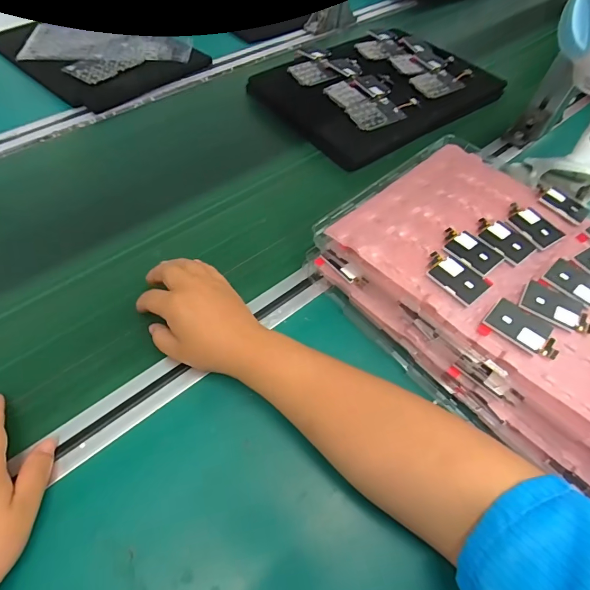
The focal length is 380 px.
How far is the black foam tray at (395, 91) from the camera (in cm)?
59.3
